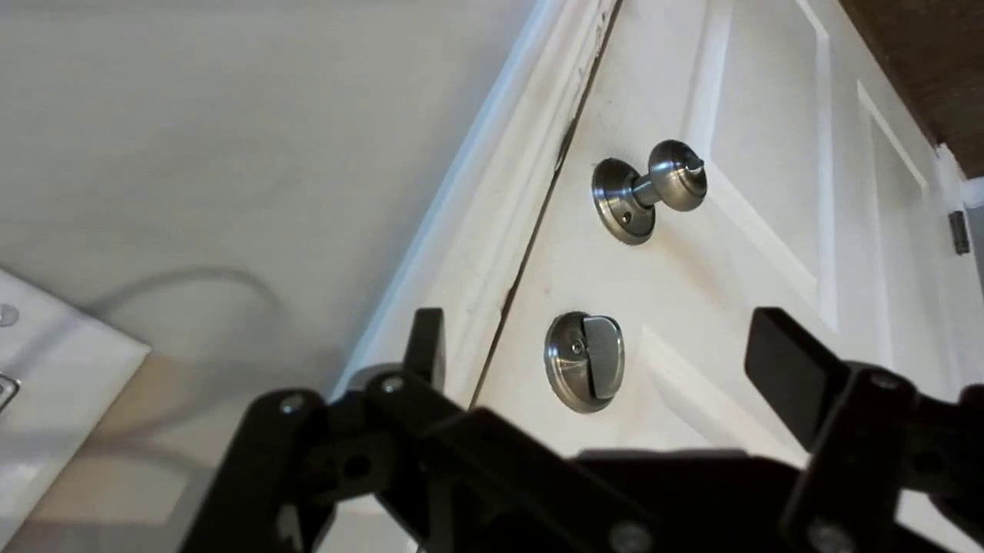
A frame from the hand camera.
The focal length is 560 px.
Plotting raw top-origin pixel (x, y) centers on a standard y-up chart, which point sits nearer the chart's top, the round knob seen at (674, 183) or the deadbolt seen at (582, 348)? the deadbolt
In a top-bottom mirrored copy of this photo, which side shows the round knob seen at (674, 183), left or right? right
